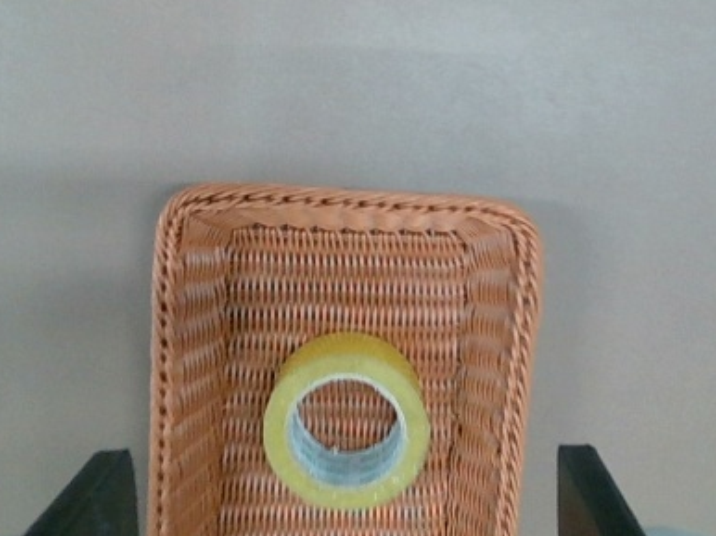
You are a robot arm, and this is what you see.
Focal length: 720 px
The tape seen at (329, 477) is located 360 millimetres from the end effector's fingertips.
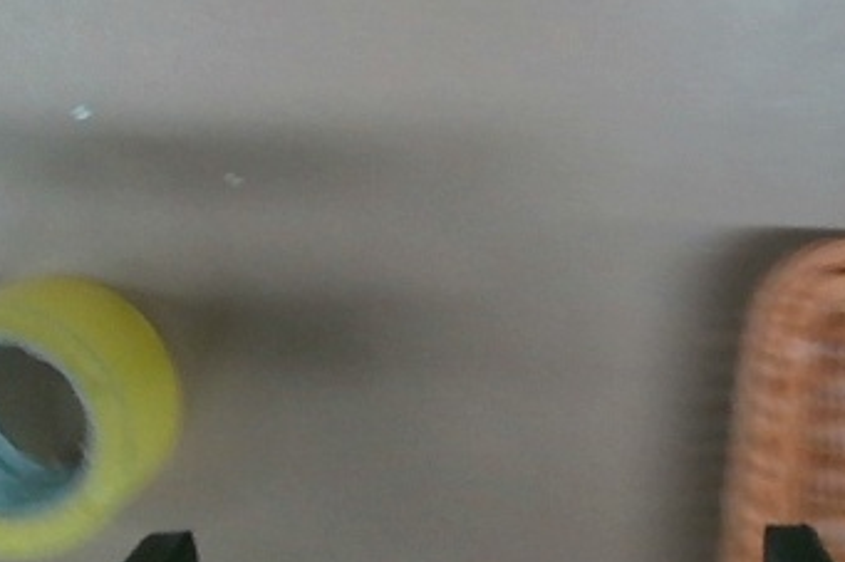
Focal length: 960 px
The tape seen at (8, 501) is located 299 millimetres from the end effector's fingertips.
